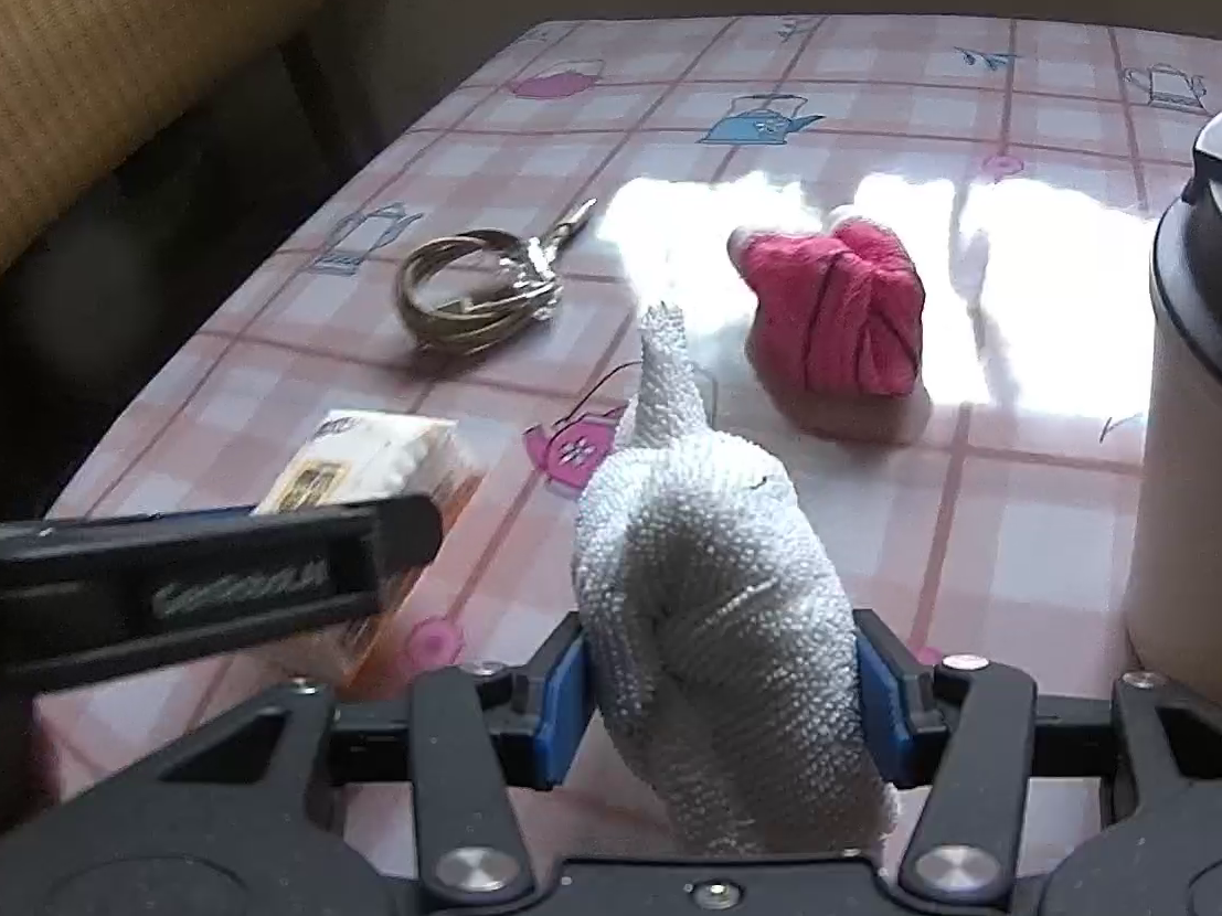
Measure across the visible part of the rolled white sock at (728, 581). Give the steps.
Physical size ≈ 3.7 cm
Edges: (578, 616), (829, 559)
Size in pixels = sqrt((829 - 578)^2 + (616 - 559)^2) = 257 px
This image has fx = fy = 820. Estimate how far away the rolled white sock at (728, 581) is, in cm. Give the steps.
Depth = focal length * physical size / size in pixels = 820 * 3.7 / 257 = 11.8 cm
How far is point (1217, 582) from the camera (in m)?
0.126
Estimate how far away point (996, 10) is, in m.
0.884
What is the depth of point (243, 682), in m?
0.201
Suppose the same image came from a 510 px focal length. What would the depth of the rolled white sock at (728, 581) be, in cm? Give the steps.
Depth = focal length * physical size / size in pixels = 510 * 3.7 / 257 = 7.3 cm
